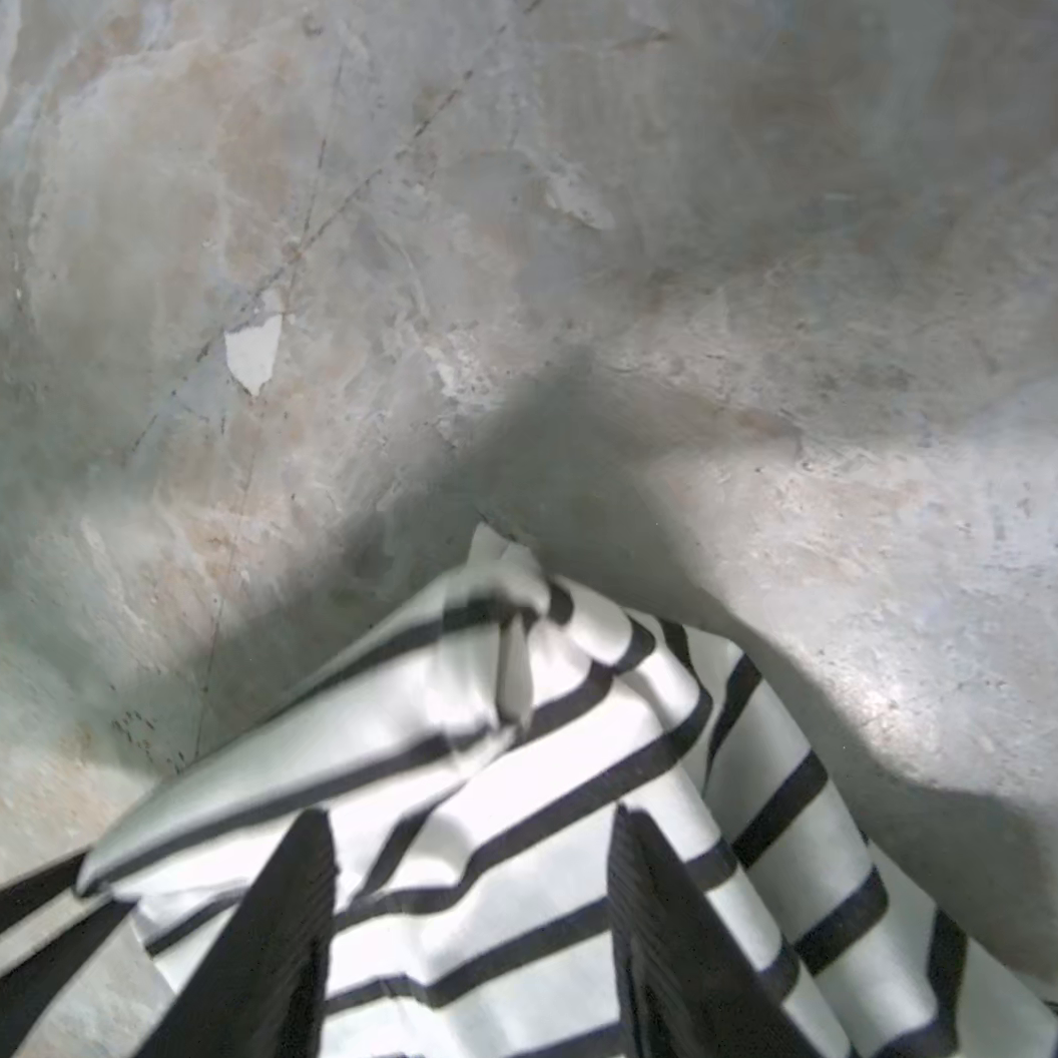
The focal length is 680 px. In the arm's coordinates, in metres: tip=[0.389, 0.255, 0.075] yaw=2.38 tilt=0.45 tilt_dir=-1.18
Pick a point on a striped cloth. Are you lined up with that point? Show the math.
Striped cloth: pixel (518, 706)
Spot straight below the gripper: (522, 721)
Offset right in the picture ≈ -0.002 m
Offset up in the picture ≈ 0.002 m
Picture right, in the arm's axes = (cos(yaw), sin(yaw)) = (cos(2.38), sin(2.38)) = (-0.724, 0.690)
Picture up, in the arm's axes = (-sin(yaw), cos(yaw)) = (-0.690, -0.724)
Move = offset right × picture right + offset up × picture up = -0.002 × (-0.724, 0.690) + 0.002 × (-0.690, -0.724) = (0.000, -0.003) m
Goal = tip + move = (0.389, 0.255) + (0.000, -0.003) = (0.389, 0.252) m
Length of the move = √(0.000² + (-0.003)²) = 0.003 m
Lined up (within 0.02 m)? 0.003 < 0.02, so yes
